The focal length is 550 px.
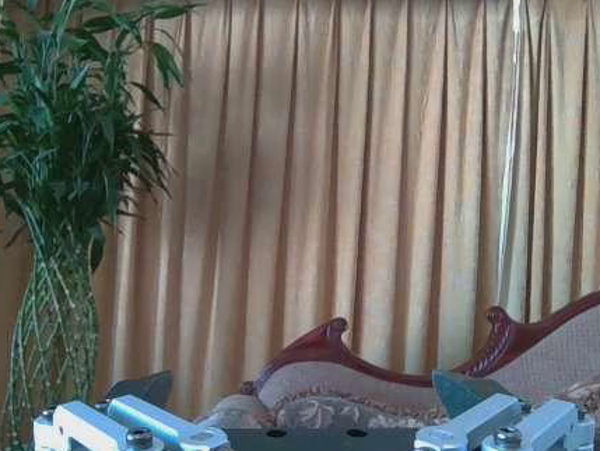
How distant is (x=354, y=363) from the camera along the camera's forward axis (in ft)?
6.538

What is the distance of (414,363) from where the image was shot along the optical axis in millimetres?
2503

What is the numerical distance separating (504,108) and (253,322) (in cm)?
151.3

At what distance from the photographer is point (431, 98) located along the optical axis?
259.6cm

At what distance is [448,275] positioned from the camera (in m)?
2.514

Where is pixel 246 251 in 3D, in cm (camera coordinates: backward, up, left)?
(-262.0, -12.6, 25.5)

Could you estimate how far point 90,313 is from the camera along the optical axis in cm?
198.9

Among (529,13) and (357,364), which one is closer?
(357,364)

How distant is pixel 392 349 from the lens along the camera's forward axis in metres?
2.505

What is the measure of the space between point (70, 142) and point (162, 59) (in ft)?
1.904

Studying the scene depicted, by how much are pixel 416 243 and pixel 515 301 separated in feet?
1.668

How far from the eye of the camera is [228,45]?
269.5cm

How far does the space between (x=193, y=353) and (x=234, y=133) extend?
3.524ft

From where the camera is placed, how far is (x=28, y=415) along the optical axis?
181.6 cm

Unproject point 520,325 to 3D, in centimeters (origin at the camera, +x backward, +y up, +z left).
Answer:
(-199.7, -36.3, -79.5)

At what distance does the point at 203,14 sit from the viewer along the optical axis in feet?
8.890

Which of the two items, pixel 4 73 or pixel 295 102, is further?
pixel 295 102

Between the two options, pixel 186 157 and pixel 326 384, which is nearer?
pixel 326 384

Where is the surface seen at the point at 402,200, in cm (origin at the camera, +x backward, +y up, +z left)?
(-257.2, 10.9, -46.8)

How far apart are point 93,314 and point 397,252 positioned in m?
1.350

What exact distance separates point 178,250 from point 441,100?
1416 millimetres
